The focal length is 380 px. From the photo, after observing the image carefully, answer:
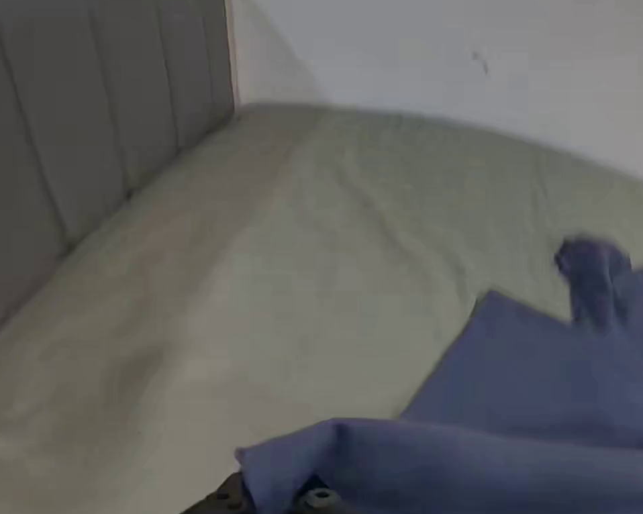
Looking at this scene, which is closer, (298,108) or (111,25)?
(111,25)

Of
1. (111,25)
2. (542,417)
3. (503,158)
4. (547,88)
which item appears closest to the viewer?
(542,417)

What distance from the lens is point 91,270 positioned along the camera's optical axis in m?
0.371

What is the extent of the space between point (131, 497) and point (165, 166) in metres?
0.512

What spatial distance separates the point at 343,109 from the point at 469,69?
33.1 cm

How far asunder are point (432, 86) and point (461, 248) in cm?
62.3

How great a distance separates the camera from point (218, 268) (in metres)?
0.374

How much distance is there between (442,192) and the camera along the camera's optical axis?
1.716ft

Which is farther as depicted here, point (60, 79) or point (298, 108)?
point (298, 108)

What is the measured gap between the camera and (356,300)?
0.344 m

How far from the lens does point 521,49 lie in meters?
0.761

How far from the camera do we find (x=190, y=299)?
0.339m

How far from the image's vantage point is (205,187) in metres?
0.516

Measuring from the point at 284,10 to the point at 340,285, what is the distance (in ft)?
2.574

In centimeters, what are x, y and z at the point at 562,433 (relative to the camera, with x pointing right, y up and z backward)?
(19.6, -12.8, -24.4)

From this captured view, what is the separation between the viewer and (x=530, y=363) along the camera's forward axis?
0.957 ft

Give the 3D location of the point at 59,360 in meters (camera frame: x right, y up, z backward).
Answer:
(-0.230, -0.085, -0.273)

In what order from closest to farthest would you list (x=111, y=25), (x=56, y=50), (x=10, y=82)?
(x=10, y=82) < (x=56, y=50) < (x=111, y=25)

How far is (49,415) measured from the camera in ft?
0.753

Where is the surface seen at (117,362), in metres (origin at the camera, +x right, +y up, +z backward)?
(-0.169, -0.085, -0.277)

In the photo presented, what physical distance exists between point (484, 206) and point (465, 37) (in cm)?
53.8

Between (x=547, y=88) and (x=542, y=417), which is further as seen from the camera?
(x=547, y=88)

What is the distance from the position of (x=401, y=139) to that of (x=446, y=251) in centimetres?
34.0
